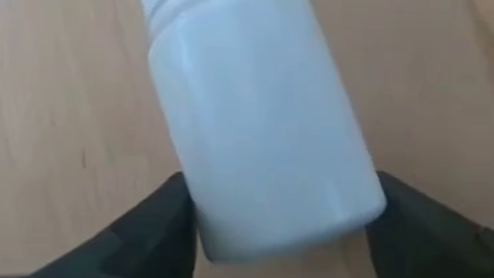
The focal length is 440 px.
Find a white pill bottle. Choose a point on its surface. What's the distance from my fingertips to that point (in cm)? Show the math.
Where the fingertips would meet: at (274, 204), depth: about 10.9 cm
White pill bottle: at (282, 180), depth: about 8.8 cm
Forward = object depth - fingertip depth = 8.8 - 10.9 = -2.1 cm
Right of the fingertips: about 0.0 cm
Down from the fingertips: about -0.8 cm
Total distance = sqrt(forward^2 + right^2 + down^2) = sqrt((-2.1)^2 + 0.0^2 + (-0.8)^2) = 2.2 cm
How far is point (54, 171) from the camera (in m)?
0.12
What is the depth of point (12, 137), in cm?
12.6
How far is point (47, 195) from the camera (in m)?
0.12
